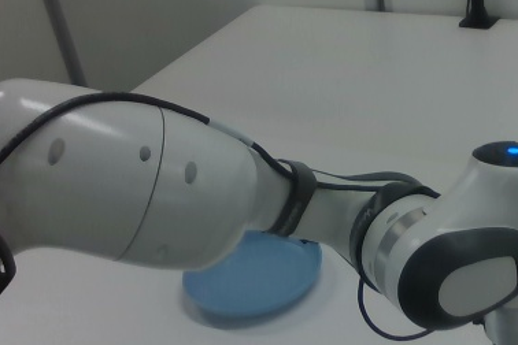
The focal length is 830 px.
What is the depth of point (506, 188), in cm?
65.9
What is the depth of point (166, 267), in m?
0.559
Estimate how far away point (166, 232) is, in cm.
53.0
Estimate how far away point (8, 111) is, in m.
0.498
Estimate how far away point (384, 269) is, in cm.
67.0
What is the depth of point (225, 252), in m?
0.578
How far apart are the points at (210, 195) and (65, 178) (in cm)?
8.9
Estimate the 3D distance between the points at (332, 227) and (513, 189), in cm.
16.5
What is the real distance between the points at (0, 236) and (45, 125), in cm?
7.1
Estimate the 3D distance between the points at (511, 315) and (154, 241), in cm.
32.7
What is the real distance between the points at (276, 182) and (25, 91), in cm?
22.4
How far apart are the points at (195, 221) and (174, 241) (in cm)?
1.9
